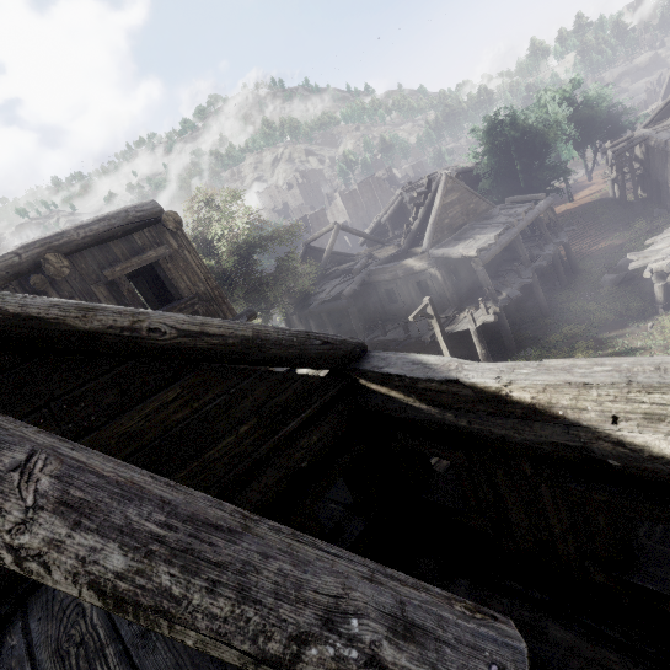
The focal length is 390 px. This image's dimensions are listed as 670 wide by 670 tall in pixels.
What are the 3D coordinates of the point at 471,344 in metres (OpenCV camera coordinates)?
(7.02, 0.48, 19.77)

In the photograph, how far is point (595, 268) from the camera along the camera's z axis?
977 inches

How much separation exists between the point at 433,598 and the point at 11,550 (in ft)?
4.77

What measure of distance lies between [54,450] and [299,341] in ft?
9.60

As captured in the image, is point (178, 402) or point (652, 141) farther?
point (652, 141)

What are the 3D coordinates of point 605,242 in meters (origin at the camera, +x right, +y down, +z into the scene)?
(20.36, -6.96, 28.32)

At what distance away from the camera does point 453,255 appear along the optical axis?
18282 millimetres

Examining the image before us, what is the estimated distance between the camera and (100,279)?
758 cm

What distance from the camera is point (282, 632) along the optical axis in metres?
1.30

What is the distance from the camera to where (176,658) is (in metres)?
1.89

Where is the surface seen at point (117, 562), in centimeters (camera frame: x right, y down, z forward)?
(-70, 74, 134)

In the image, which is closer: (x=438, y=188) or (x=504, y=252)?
(x=438, y=188)

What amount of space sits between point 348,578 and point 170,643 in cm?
120

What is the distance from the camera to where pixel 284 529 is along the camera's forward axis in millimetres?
1579

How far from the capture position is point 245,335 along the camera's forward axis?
398 centimetres

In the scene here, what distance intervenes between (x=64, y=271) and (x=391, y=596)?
7911 millimetres

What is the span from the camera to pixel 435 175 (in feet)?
124

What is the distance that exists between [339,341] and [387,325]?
51.7ft

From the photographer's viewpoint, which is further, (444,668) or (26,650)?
(26,650)

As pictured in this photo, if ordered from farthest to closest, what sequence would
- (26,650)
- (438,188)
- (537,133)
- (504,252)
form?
(537,133) > (504,252) > (438,188) > (26,650)

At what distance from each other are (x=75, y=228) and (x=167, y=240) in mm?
1574

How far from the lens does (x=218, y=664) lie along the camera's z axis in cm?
176

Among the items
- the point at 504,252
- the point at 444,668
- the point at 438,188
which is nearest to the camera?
the point at 444,668
